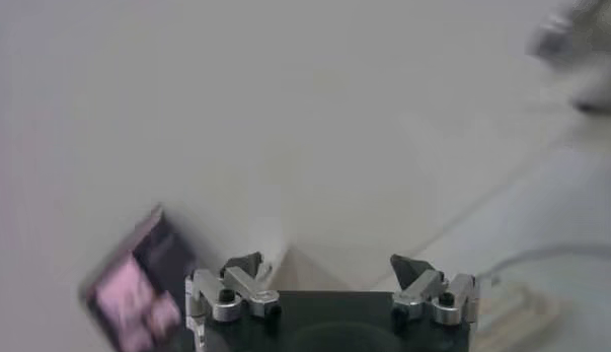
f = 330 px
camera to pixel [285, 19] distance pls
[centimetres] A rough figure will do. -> 67 centimetres
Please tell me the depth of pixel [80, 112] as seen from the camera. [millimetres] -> 790 millimetres
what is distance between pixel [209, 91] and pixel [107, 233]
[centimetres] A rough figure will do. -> 45 centimetres
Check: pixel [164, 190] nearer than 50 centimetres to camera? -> no
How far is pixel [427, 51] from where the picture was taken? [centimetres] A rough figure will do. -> 63 centimetres
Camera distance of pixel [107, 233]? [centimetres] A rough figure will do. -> 84 centimetres
